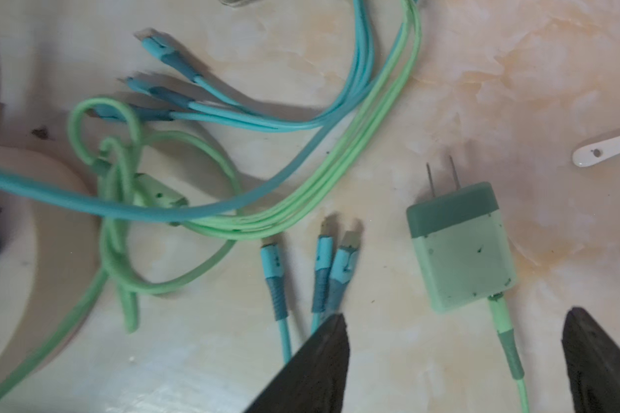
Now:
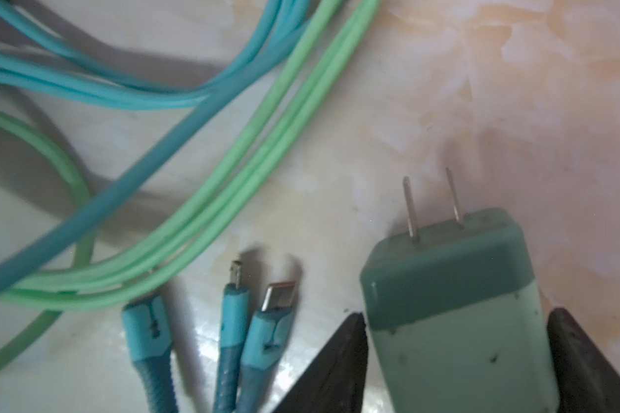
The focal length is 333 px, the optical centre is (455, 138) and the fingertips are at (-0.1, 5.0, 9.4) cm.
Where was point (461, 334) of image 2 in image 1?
[461, 237]
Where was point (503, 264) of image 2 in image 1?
[482, 199]
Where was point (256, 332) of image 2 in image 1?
[339, 258]
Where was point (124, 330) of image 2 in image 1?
[261, 259]
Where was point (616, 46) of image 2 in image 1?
[541, 92]
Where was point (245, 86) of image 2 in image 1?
[342, 117]
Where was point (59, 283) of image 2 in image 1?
[230, 224]
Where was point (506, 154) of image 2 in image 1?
[481, 154]
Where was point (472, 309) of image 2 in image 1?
[467, 223]
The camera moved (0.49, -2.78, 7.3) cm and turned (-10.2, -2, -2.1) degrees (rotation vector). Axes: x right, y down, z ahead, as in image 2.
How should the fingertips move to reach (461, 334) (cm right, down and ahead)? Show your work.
Same point in image 1: (461, 237)
Lens distortion: small
Corrected for the turn = (461, 237) rotated by (10.2, 2, 2.1) degrees = (470, 176)
Parallax in y = 176 - 334 = -158 px
Pixels from centre = 176 - 138 = 38 px
Depth = (focal length * move down - pixels from centre * move ahead) / parallax = (333 * (-2.78) - 38 * 7.3) / (-158) = (-925.74 - 277.4) / (-158) = -1203.14 / (-158) = 7.6 cm
Right of the camera ≈ 0.1 cm
Down from the camera ≈ 4.2 cm
From the fingertips = (right, down, depth) - fingertips = (0.1, 4.2, 7.6) - (-0.1, 5.0, 9.4) = (0.2, -0.8, -1.8) cm
Would closing now pinch that exact spot? maybe
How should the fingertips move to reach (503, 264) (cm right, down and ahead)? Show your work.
Same point in image 1: (482, 199)
Lens distortion: small
Corrected for the turn = (482, 199) rotated by (10.2, 2, 2.1) degrees = (492, 140)
Parallax in y = 140 - 264 = -124 px
Pixels from centre = 140 - 138 = 2 px
Depth = (focal length * move down - pixels from centre * move ahead) / parallax = (333 * (-2.78) - 2 * 7.3) / (-124) = (-925.74 - 14.6) / (-124) = -940.34 / (-124) = 7.6 cm
Right of the camera ≈ 1.1 cm
Down from the camera ≈ 2.7 cm
From the fingertips = (right, down, depth) - fingertips = (1.1, 2.7, 7.6) - (-0.1, 5.0, 9.4) = (1.2, -2.3, -1.8) cm
Would closing now pinch that exact spot? no
